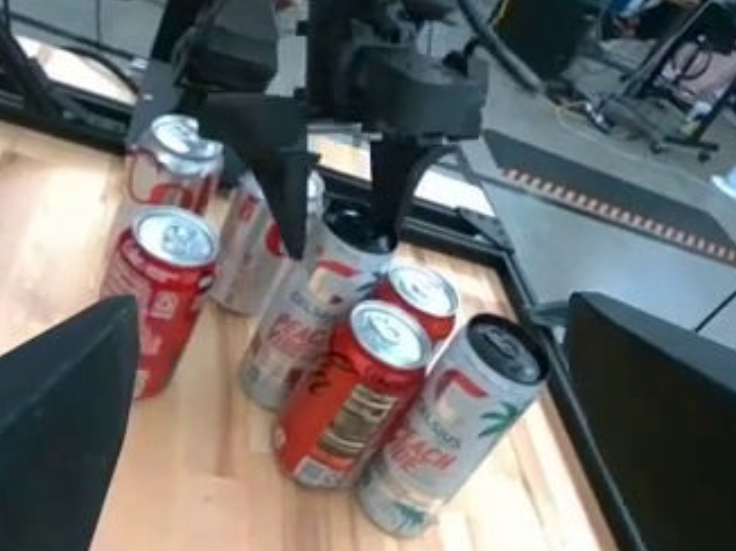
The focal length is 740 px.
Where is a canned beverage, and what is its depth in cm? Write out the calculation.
Location: (491, 369)
Edges: (416, 400), (484, 456)
Size in pixels = √((484 - 416)² + (456 - 400)²) = 88 px
Real size ≈ 5.1 cm
Distance = focal length · real size / size in pixels = 740 · 5.1 / 88 = 42.9 cm
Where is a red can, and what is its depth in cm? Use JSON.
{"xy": [360, 385], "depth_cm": 43.2}
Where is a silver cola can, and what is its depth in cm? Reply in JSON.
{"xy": [330, 281], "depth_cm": 46.4}
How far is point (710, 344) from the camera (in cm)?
8.4
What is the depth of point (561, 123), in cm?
429.8
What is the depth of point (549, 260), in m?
2.83
